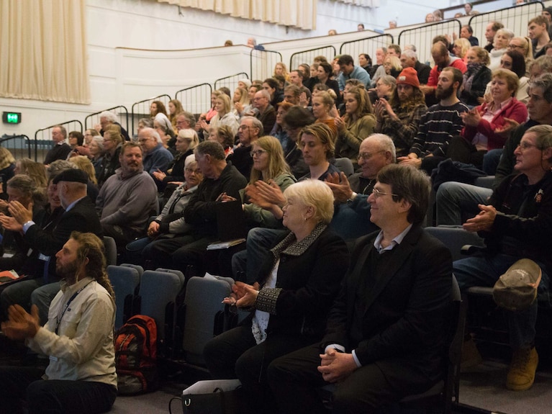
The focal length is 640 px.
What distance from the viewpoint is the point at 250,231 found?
13.2ft

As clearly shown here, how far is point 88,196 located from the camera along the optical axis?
4347 mm

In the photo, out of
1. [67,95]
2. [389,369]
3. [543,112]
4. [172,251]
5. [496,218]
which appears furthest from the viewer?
[67,95]

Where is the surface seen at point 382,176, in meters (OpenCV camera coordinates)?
(0.43, -0.12, 2.58)

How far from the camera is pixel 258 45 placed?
1332 cm

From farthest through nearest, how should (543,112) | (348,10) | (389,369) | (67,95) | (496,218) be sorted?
(348,10) > (67,95) > (543,112) > (496,218) > (389,369)

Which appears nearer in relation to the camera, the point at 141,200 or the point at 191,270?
the point at 191,270

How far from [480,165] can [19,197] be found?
3427 millimetres

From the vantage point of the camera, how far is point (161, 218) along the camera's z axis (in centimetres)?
509

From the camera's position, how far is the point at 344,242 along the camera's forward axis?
2.94 metres

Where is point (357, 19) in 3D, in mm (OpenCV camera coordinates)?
(2140, -4943, 16934)

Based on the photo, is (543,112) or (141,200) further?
(141,200)

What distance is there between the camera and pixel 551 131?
3.09 meters

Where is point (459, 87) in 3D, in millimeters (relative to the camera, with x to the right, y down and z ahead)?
(1520, -989, 5314)

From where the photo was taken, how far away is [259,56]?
13234 mm

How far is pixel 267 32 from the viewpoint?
15381mm

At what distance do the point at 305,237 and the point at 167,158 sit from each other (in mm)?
3960

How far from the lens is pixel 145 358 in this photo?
366cm

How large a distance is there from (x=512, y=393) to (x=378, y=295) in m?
0.96

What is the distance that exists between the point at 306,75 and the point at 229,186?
548 cm

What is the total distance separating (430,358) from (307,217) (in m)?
0.88

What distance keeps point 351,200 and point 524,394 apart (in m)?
1.26

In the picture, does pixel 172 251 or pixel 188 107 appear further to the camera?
pixel 188 107
